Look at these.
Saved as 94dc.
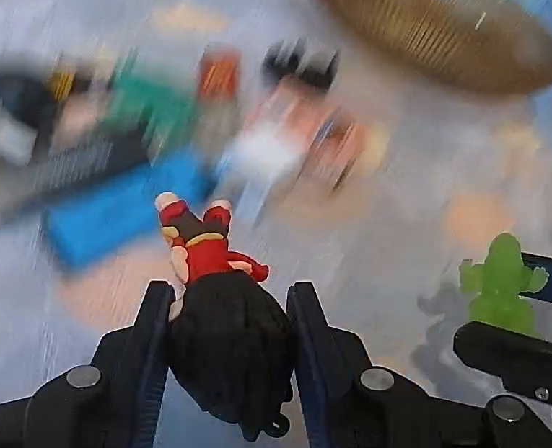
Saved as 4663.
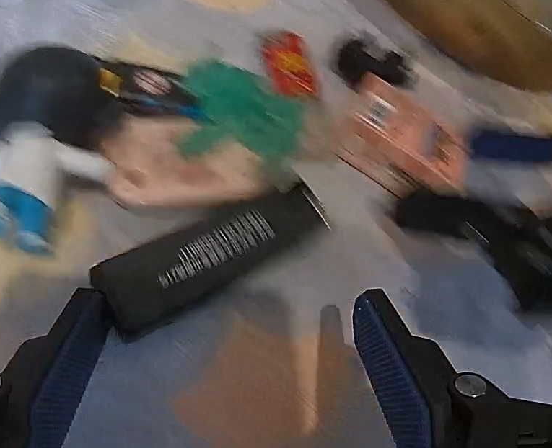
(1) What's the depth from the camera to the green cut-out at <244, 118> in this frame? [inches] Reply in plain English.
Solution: About 5.8 inches.
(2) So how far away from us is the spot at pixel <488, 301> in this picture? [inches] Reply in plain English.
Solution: 7.1 inches from the camera.
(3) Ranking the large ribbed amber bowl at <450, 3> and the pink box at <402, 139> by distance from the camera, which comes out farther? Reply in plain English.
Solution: Probably the large ribbed amber bowl.
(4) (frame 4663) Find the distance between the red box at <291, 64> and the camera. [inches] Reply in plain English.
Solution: 7.7 inches from the camera.
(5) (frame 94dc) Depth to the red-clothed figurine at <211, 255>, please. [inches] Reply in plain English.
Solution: Somewhere near 4.8 inches.
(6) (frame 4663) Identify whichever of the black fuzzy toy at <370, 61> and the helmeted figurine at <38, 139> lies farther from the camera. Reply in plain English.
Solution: The black fuzzy toy, I'd say.
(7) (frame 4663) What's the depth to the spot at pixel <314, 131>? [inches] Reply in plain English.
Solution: I'd estimate 7.2 inches.
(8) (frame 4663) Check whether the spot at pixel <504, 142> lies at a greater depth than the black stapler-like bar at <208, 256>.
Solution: Yes.
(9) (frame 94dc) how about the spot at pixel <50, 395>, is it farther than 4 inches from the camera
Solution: No.
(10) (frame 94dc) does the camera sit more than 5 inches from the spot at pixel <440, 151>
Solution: Yes.
